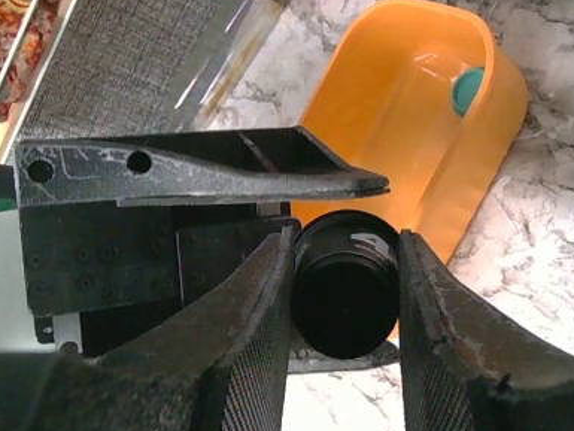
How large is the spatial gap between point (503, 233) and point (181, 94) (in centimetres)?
53.4

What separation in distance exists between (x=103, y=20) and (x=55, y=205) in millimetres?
617

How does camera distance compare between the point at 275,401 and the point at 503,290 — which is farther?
the point at 503,290

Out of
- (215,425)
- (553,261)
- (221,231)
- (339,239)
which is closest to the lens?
(215,425)

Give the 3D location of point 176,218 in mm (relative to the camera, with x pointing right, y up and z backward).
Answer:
(-40, -1, -223)

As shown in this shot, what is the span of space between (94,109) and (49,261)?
2.050 ft

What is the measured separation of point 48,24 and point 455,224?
0.494 metres

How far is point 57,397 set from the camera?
0.037m

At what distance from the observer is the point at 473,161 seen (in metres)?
0.354

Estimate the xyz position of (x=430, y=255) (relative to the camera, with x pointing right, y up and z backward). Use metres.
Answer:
(0.030, -0.008, -0.122)

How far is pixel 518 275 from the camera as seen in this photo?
0.353m

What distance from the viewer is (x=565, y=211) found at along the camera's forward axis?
1.107 feet

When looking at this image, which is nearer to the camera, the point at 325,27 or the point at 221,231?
the point at 221,231

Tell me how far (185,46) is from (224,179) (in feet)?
2.209

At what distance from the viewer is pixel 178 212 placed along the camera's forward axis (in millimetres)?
224

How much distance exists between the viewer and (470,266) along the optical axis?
0.383 m

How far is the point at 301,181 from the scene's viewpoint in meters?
0.168

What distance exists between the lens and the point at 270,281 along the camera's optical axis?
10.9 centimetres

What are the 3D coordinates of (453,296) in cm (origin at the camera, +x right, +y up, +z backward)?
(2.8, -1.4, -9.7)

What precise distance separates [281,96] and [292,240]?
514mm

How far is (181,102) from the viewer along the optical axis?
0.786m

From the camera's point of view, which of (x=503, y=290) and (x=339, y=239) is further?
(x=503, y=290)

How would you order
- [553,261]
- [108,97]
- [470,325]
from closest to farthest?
[470,325]
[553,261]
[108,97]
